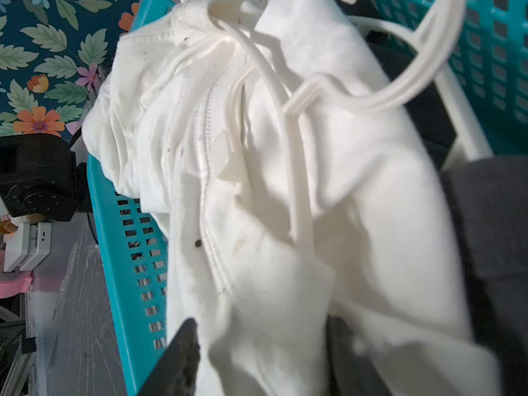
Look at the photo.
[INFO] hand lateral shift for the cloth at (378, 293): right 1.3 in
